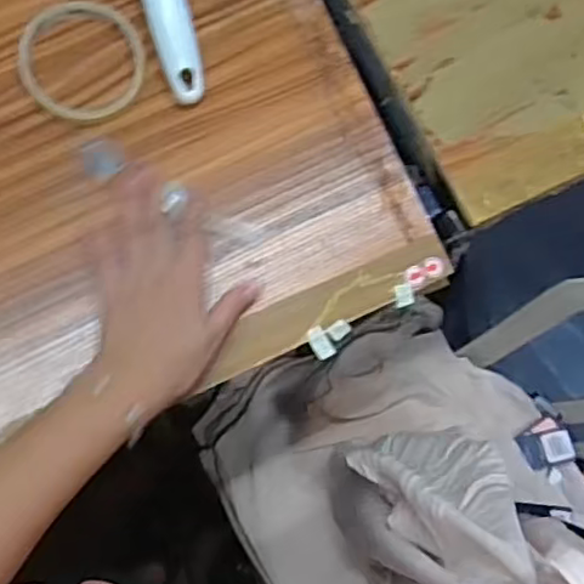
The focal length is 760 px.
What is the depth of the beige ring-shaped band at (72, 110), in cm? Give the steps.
Opposite edges: (16, 63), (147, 63)
Physical span ~ 9.1 cm
Apparent span = 147 - 16 = 131 px
Distance from the camera = focal length * physical span / apparent span = 760 * 9.1 / 131 = 52.8 cm
